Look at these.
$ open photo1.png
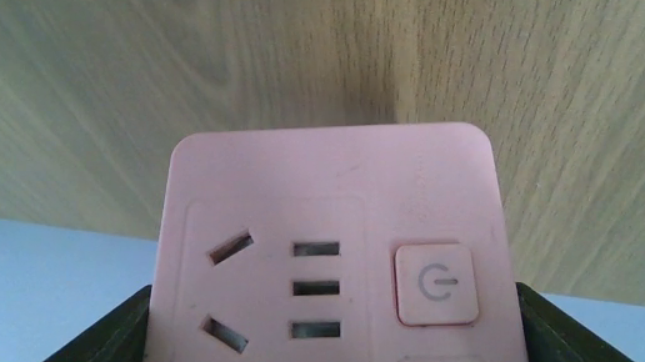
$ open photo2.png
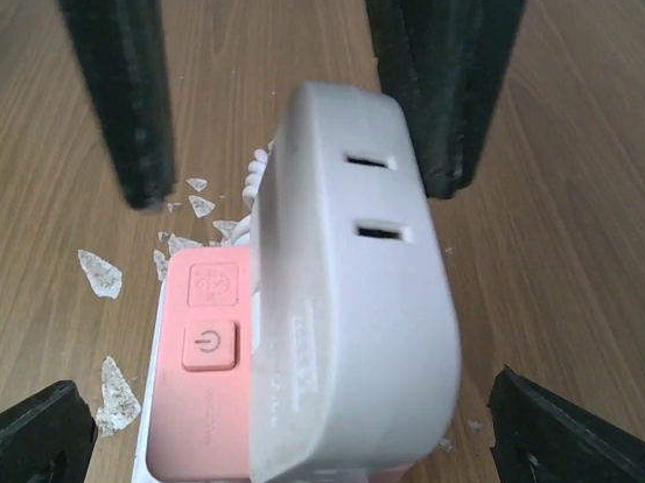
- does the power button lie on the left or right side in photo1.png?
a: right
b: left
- a
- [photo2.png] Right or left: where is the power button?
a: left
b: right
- a
